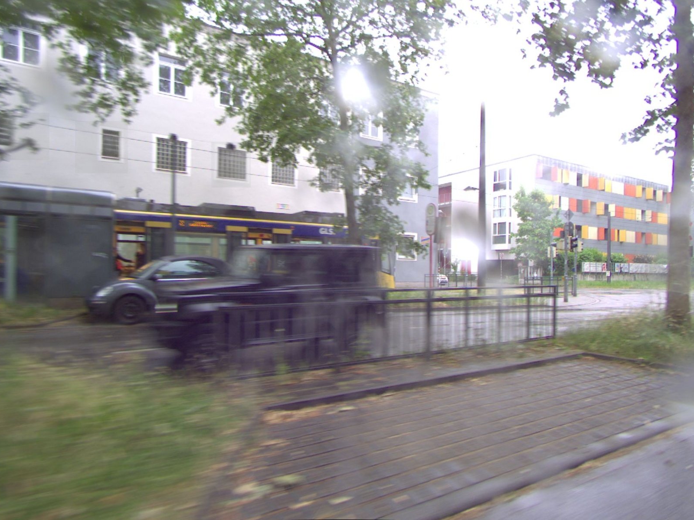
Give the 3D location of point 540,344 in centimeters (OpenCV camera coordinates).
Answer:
(306, 128, 675)

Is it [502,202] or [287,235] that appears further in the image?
[502,202]

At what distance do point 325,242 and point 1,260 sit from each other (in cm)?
987

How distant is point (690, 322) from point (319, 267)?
647cm

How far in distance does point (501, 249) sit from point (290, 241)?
2798 centimetres

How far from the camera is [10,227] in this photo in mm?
9798

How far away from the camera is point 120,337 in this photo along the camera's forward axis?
9.16 meters

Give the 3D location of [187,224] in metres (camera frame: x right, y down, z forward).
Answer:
(-5.20, -1.12, 13.89)

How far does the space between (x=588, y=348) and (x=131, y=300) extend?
350 inches

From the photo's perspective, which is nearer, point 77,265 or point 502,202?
point 77,265

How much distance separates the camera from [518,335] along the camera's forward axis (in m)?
7.06

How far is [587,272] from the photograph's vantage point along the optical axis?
40.2 metres

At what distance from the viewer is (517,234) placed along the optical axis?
4149cm

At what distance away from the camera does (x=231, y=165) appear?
22.8 m

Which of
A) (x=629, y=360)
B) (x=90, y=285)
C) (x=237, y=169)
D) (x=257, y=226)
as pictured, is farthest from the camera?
(x=237, y=169)

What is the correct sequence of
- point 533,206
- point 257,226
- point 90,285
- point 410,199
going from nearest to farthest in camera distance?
point 90,285 < point 257,226 < point 410,199 < point 533,206

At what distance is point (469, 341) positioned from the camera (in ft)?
20.4

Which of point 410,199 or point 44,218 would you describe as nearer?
point 44,218

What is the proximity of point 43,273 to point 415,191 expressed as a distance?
23132 millimetres

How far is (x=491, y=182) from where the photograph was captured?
153ft

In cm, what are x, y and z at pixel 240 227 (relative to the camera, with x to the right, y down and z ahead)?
(-369, -109, 1476)

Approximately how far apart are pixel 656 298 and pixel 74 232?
1278cm

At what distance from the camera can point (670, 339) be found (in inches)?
251
